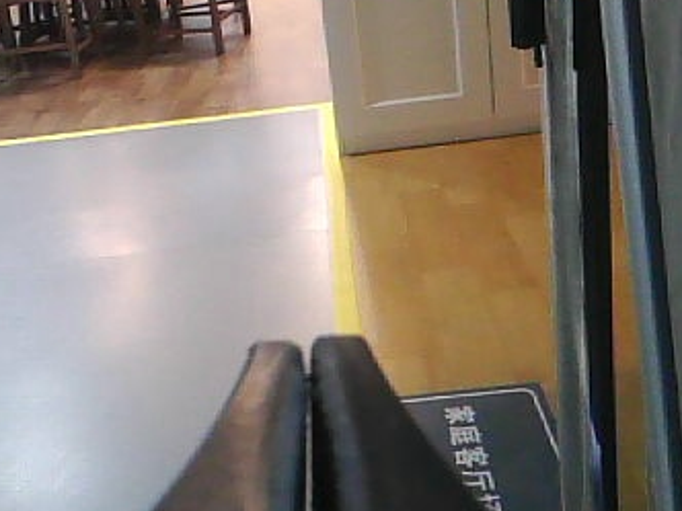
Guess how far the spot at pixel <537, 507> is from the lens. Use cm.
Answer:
~147.3cm
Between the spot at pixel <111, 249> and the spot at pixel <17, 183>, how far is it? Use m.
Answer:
~0.710m
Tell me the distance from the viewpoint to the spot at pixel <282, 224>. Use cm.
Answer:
~251.0cm
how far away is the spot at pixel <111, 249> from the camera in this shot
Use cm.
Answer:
~250.6cm
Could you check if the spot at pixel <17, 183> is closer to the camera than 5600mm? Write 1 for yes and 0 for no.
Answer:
1
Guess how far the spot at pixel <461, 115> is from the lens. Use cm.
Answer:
~288.6cm
